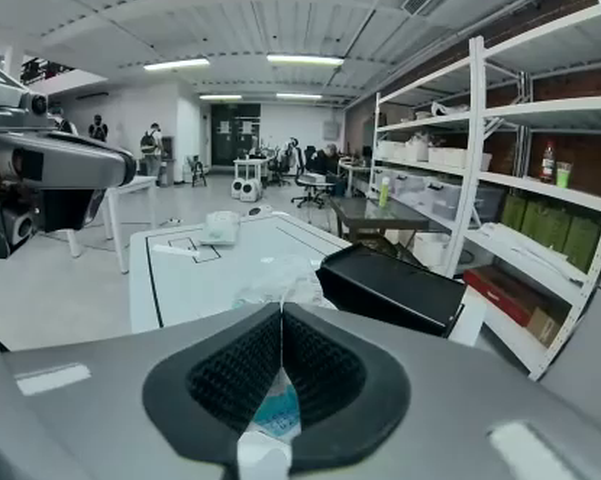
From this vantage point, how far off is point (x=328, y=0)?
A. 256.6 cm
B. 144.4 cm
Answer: B
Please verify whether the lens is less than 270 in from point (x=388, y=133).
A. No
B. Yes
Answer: B
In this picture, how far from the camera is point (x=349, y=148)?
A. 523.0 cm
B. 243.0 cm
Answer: A
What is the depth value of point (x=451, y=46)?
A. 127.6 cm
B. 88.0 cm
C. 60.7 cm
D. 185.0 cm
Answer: D
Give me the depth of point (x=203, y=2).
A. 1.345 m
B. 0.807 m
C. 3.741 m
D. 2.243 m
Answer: A
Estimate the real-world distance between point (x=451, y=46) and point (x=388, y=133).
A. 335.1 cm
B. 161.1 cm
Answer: B
